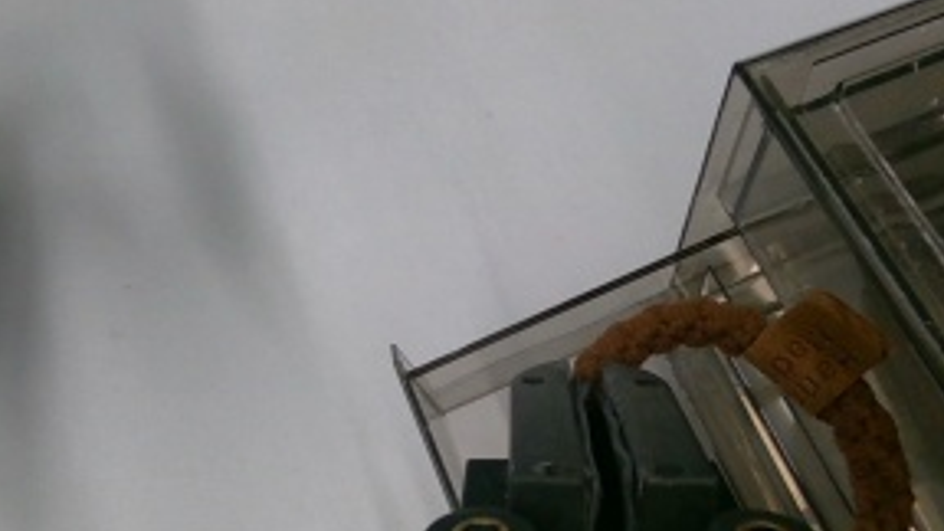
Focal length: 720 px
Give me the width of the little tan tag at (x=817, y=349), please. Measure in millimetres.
To fit around the little tan tag at (x=817, y=349), the fingers should spread 12 mm.
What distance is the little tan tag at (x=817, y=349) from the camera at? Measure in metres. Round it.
The little tan tag at (x=817, y=349) lies at roughly 0.09 m from the camera.
